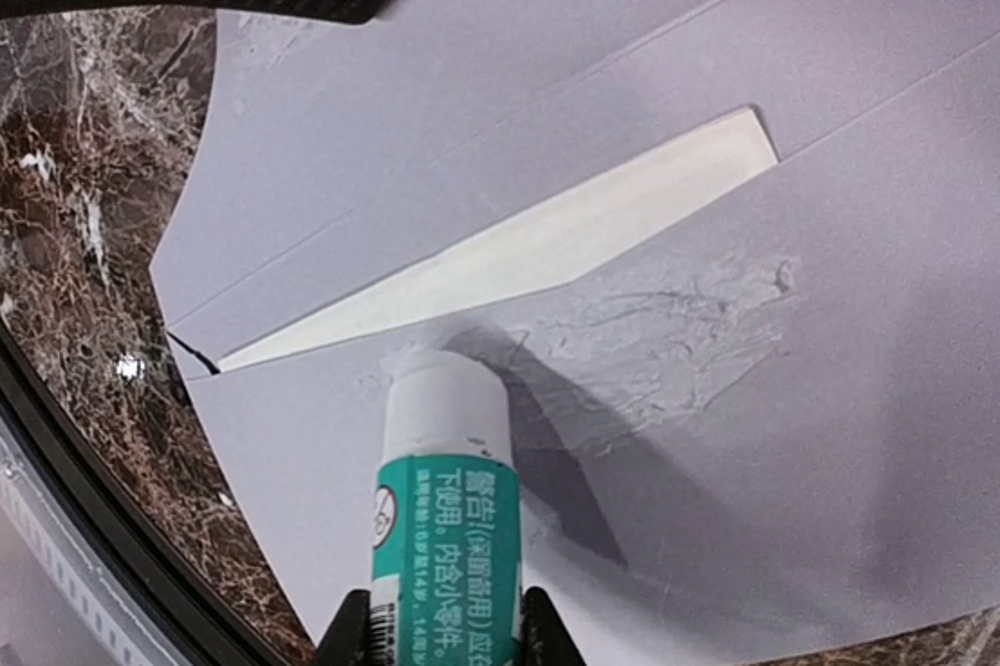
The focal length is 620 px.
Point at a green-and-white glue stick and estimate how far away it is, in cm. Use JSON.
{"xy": [441, 536], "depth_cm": 8.1}
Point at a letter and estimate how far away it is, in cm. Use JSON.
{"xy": [571, 237], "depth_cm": 9.7}
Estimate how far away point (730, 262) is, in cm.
8.7
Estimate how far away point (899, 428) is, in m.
0.078
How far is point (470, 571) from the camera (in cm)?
7.8
